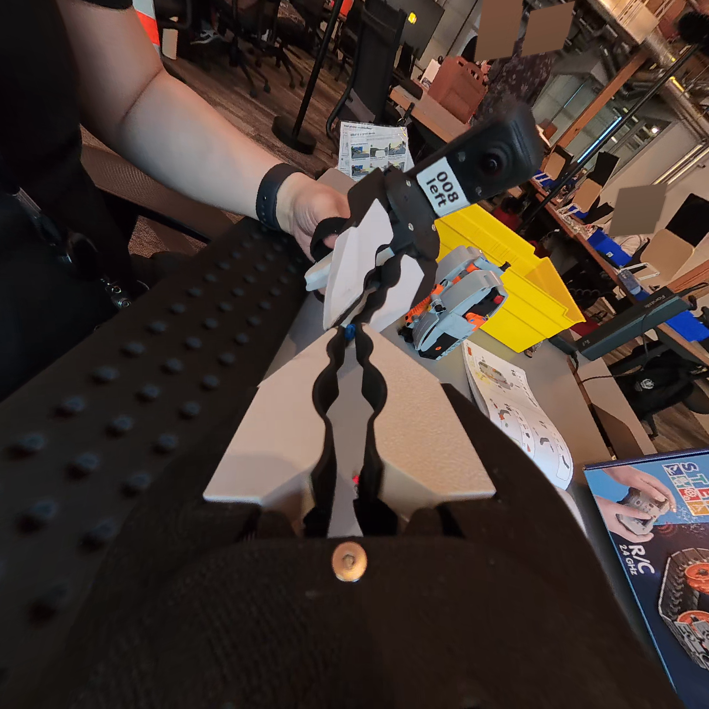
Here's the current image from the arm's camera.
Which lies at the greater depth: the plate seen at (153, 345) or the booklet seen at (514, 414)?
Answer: The booklet
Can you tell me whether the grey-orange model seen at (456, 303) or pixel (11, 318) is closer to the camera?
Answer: Pixel (11, 318)
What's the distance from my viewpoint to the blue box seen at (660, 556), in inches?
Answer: 10.4 in
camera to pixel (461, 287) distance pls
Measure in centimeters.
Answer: 28.9 cm
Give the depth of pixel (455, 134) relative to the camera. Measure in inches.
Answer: 56.6 in
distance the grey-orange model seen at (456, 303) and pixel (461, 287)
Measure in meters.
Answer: 0.016 m
